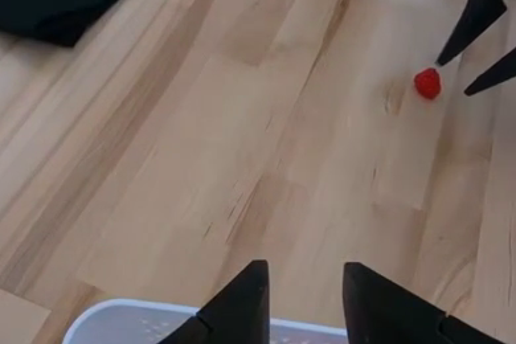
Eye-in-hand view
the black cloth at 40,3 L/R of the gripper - Left
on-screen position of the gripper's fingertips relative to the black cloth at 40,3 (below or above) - Below
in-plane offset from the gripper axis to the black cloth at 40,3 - 21.9 centimetres left, 10.1 centimetres up
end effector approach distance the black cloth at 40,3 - 33.2 centimetres
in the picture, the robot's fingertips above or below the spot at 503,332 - Above
